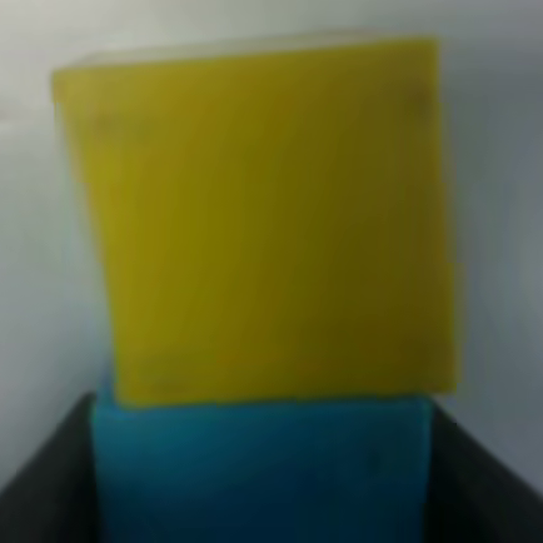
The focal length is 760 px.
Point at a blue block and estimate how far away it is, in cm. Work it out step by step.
Location: (282, 473)
Edges: (96, 467), (427, 467)
Span in the image = 427 - 96 = 331 px
True span ≈ 4.4 cm
Distance from the camera = focal length · true span / span in the image = 760 · 4.4 / 331 = 10.1 cm
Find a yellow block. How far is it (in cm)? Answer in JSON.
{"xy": [262, 177], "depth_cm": 9.4}
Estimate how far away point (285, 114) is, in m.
0.092
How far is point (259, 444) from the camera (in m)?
0.101
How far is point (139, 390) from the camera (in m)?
0.100
